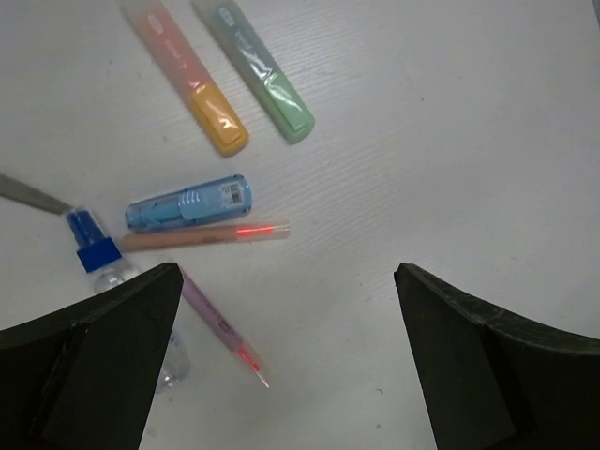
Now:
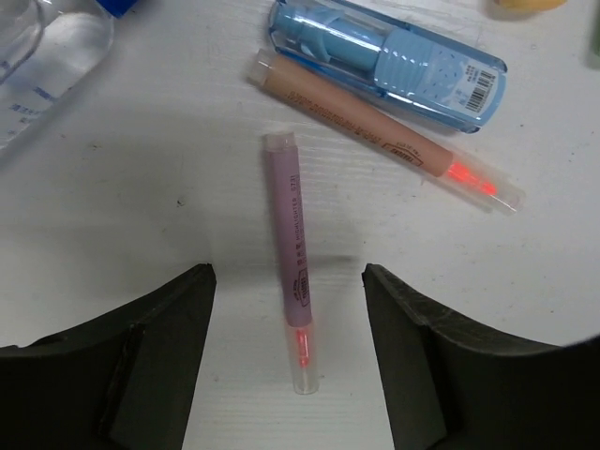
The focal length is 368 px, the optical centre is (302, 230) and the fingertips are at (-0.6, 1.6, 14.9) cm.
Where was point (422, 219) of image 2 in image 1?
[263, 260]
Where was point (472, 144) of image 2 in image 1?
[262, 211]
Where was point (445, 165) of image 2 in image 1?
[234, 233]
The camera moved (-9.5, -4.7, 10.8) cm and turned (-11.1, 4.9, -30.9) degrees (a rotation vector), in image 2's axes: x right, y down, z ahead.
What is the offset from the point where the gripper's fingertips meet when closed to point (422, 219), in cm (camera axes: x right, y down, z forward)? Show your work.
Same point in image 1: (263, 260)
Lens distortion: small
Without the rotation = (263, 260) rotated by (11.1, -4.9, 30.9) degrees = (241, 158)
Shift in x = 241 − 422 = -181 px
Pixels from centre = 241 − 302 = -61 px
Depth = (focal length × move right − pixels from centre × move ahead) ÷ shift = (368 × (-9.5) − (-61) × 10.8) ÷ (-181) = (-3496 − (-658.8)) ÷ (-181) = -2837.2 ÷ (-181) = 15.7 cm
Right of the camera = (x − centre x) × depth ÷ focal length = (422 − 302) × 15.7 ÷ 368 = 5.1 cm
Down from the camera = (y − centre y) × depth ÷ focal length = (219 − 230) × 15.7 ÷ 368 = -0.5 cm
From the fingertips = (right, down, depth) − fingertips = (5.1, -0.5, 15.7) − (-0.6, 1.6, 14.9) = (5.7, -2.1, 0.8) cm
Would the fingertips close on that exact spot? no
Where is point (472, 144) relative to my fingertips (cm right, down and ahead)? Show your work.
Same point in image 1: (262, 211)
Lens distortion: small
Without the rotation = (262, 211) rotated by (11.1, -4.9, 30.9) degrees = (265, 113)
Shift in x = 265 − 472 = -207 px
Pixels from centre = 265 − 302 = -37 px
Depth = (focal length × move right − pixels from centre × move ahead) ÷ shift = (368 × (-9.5) − (-37) × 10.8) ÷ (-207) = (-3496 − (-399.6)) ÷ (-207) = -3096.4 ÷ (-207) = 15.0 cm
Right of the camera = (x − centre x) × depth ÷ focal length = (472 − 302) × 15.0 ÷ 368 = 6.9 cm
Down from the camera = (y − centre y) × depth ÷ focal length = (144 − 230) × 15.0 ÷ 368 = -3.5 cm
From the fingertips = (right, down, depth) − fingertips = (6.9, -3.5, 15.0) − (-0.6, 1.6, 14.9) = (7.5, -5.1, 0.1) cm
Would the fingertips close on that exact spot? no
